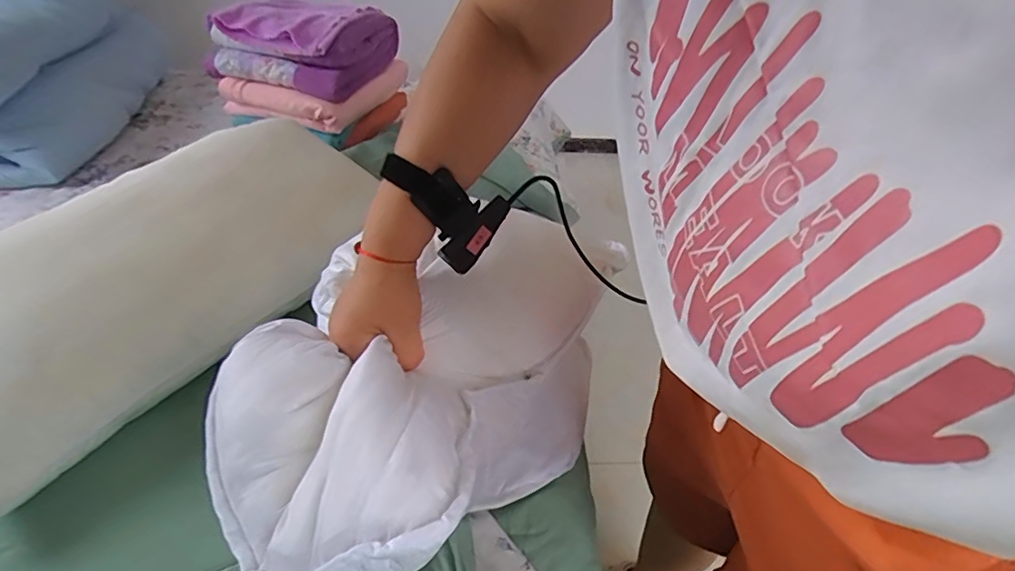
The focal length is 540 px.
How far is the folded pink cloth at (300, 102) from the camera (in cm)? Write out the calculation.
Endpoints: (220, 95), (407, 77)
True size ≈ 41.2 cm
Apparent size = √((407 − 220)² + (95 − 77)²) = 188 px
Depth = focal length × true size / apparent size = 540 × 41.2 / 188 = 118.3 cm
